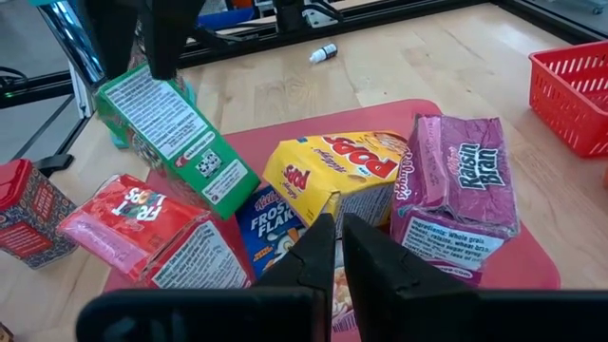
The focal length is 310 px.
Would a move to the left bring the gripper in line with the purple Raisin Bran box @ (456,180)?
no
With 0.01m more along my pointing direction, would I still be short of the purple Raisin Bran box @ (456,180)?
yes
